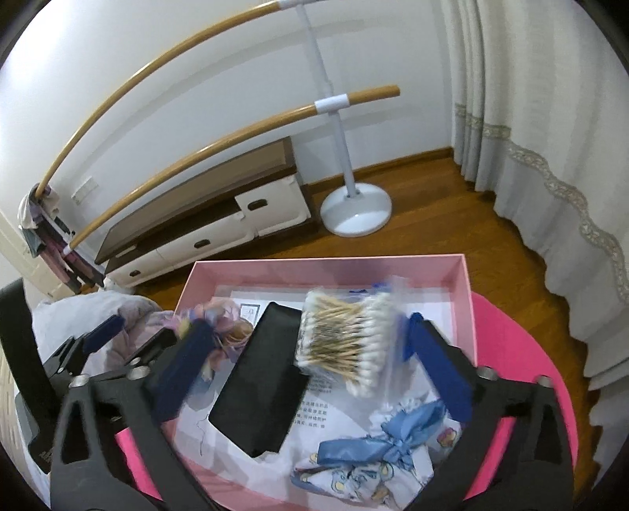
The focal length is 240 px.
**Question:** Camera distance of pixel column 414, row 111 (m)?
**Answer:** 1.184 metres

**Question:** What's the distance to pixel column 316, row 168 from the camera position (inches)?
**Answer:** 56.2 inches

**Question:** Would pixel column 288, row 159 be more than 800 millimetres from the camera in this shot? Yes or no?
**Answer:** yes

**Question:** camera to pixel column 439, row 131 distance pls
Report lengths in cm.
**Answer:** 129.1 centimetres

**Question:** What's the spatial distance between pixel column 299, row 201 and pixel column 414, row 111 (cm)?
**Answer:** 90.0 centimetres

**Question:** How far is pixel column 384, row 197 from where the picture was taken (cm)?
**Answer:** 127.9 centimetres

